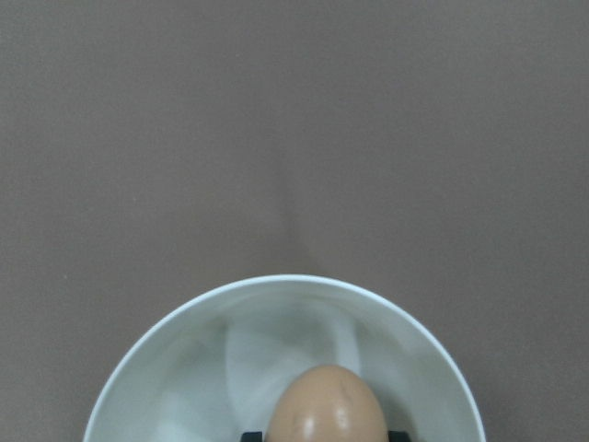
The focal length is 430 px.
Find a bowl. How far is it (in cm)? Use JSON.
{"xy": [205, 377], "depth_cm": 16.4}
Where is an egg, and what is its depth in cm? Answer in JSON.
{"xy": [328, 405], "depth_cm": 14.0}
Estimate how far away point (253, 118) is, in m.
0.176
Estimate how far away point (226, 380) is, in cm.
16.6
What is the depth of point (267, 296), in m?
0.161
